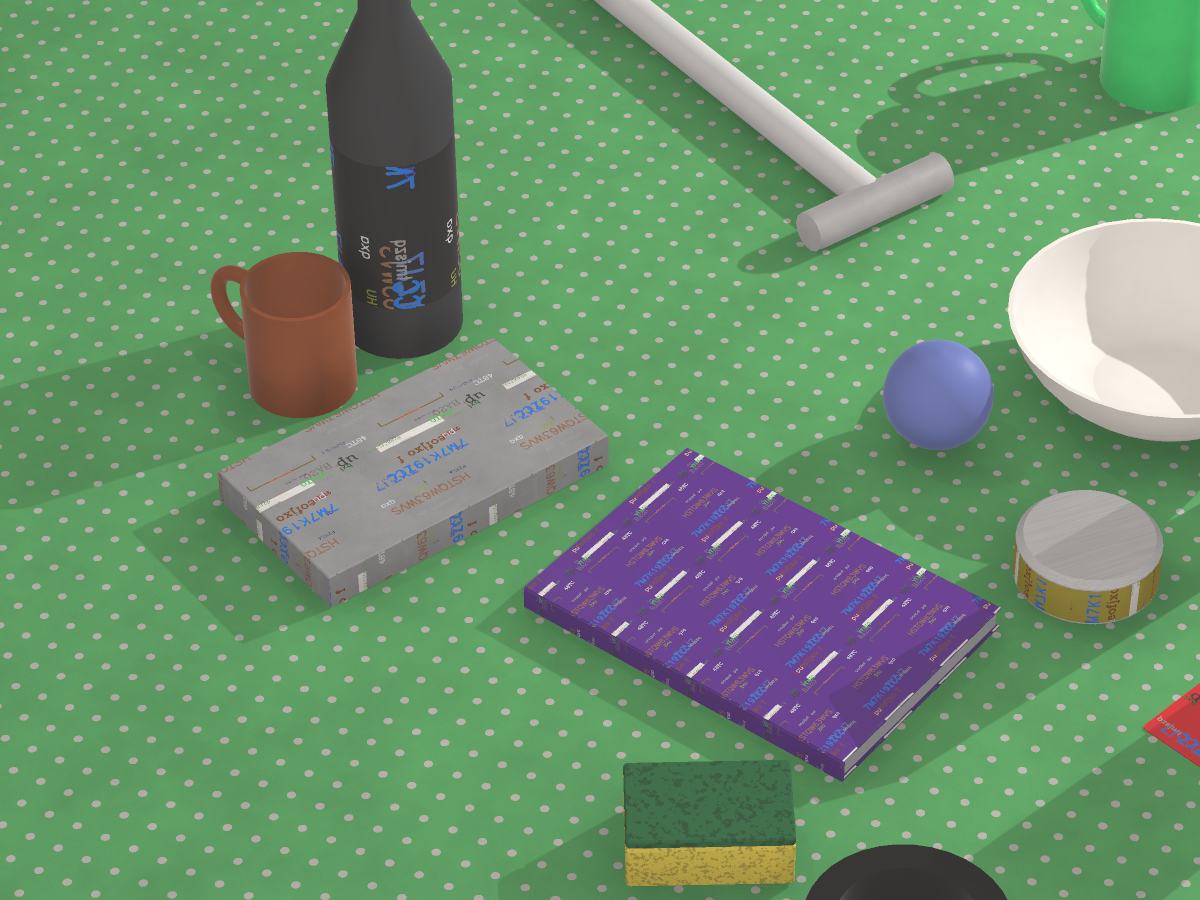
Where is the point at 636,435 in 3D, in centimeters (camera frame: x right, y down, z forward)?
(2.2, -0.9, 223.3)

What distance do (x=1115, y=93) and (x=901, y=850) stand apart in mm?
757

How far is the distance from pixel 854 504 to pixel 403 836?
0.371 m

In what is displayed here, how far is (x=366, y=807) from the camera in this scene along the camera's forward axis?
2.003m

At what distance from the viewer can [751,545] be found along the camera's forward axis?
213.5cm

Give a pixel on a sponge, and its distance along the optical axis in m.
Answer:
[709,823], 1.941 m

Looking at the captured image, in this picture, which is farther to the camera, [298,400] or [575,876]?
[298,400]

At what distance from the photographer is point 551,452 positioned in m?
2.185

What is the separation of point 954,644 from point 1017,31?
632mm

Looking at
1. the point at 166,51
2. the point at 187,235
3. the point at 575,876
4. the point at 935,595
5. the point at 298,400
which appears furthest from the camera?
the point at 166,51

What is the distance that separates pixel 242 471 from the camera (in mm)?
2175

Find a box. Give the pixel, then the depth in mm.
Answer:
(412, 470), 2174 mm

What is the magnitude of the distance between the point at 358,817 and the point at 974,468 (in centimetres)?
45.6

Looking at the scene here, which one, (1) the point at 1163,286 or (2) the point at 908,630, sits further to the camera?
(1) the point at 1163,286

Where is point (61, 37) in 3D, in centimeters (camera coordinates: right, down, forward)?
(-37.7, -28.9, 255.7)

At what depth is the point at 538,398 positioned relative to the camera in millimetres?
2222

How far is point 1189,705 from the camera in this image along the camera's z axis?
205.3 centimetres

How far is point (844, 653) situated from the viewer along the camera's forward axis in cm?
206.7

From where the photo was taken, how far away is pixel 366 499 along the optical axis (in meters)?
2.155
